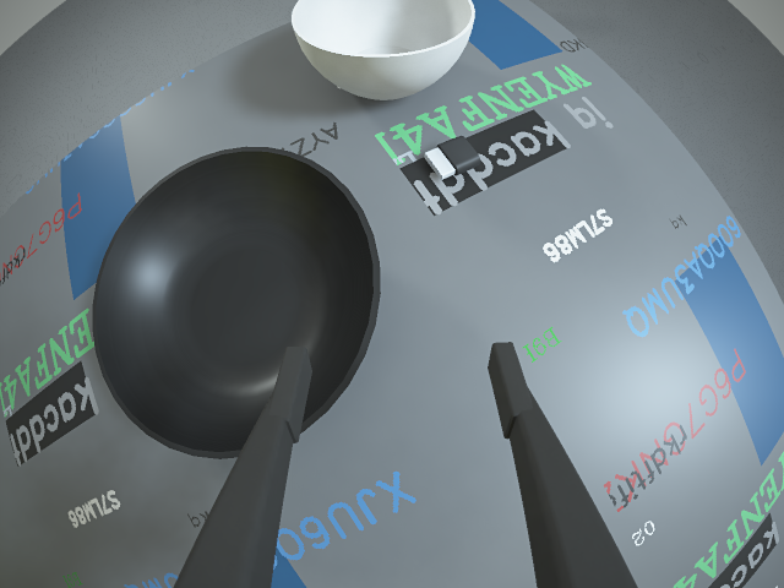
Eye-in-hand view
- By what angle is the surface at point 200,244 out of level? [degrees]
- ~34 deg
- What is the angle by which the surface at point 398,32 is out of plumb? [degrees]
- ~37 deg
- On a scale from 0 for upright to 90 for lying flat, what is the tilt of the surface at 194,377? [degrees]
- ~55 deg
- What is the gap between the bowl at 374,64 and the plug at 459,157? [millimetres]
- ~37 mm
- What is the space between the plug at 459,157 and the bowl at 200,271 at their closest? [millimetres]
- ~65 mm
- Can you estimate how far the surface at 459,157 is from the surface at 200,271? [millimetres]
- ~164 mm
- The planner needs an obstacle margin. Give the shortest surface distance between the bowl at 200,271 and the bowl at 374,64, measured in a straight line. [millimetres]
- ~58 mm
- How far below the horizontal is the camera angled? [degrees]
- ~74 deg
